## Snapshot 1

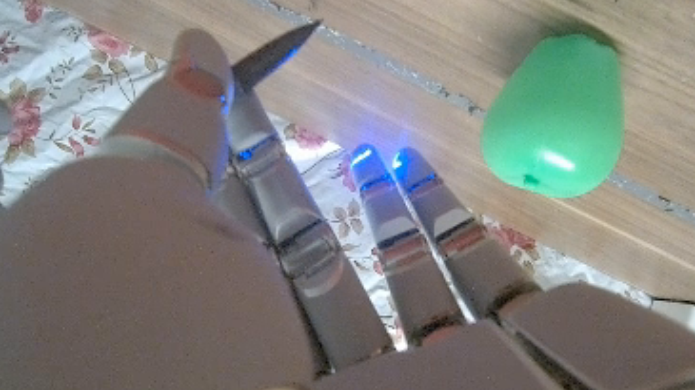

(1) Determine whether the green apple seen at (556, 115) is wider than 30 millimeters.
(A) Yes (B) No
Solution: A
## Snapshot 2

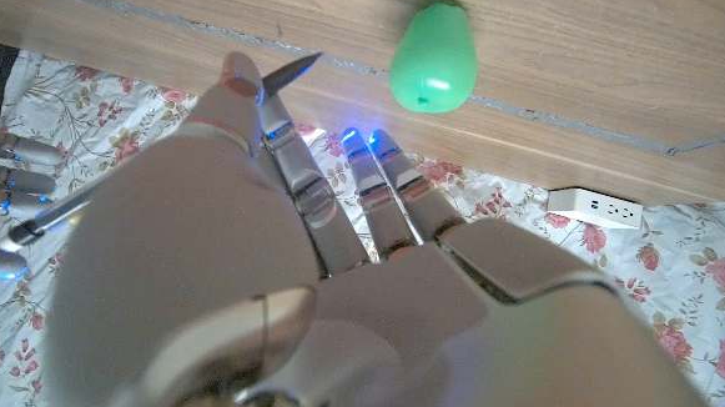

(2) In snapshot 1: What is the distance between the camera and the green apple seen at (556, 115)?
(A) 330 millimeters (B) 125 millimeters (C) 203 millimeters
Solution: C
